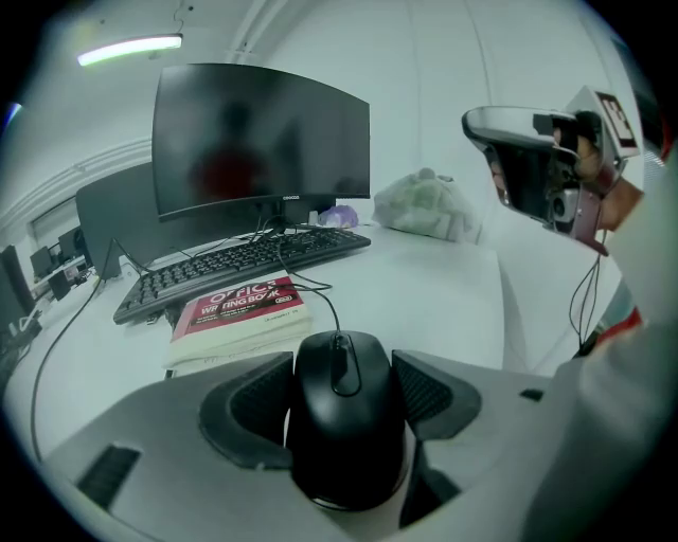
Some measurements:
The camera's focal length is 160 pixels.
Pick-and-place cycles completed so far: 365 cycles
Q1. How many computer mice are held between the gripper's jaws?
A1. There is one computer mouse between the jaws.

Q2. need distance the red book at pixel 242,308 to the spot at 318,302
Measure in cm. Return JSON.
A2. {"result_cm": 8.4}

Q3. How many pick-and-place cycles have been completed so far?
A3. So far, 365 cycles have been completed.

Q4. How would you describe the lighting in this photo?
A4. Bright, cool indoor lighting

Q5. Which would the camera see as farther away: the spot at 213,336 or the red book at pixel 242,308? Return JSON.
A5. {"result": "red book at pixel 242,308"}

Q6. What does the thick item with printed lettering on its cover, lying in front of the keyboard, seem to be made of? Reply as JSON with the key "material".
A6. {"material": "paper"}

Q7. How far away does the spot at 384,233 sit from the point where this was shot (cm)? Return JSON.
A7. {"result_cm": 52.0}

